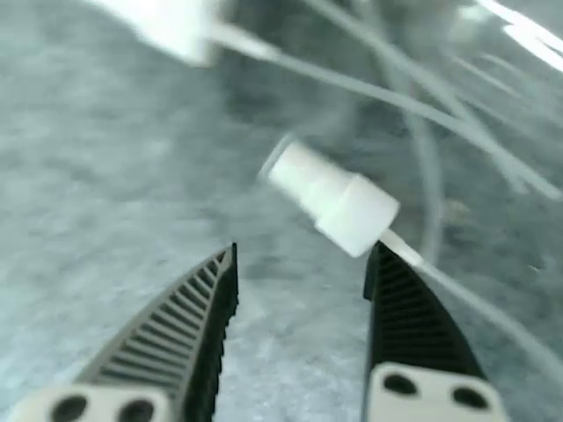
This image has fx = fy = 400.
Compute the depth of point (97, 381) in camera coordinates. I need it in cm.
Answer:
7.9 cm
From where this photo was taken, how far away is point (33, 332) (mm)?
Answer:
172 mm
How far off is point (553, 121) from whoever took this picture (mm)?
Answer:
131 mm
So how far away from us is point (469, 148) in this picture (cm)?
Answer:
13.6 cm
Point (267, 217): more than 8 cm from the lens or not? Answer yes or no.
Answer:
yes
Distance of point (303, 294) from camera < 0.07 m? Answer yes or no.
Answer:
no
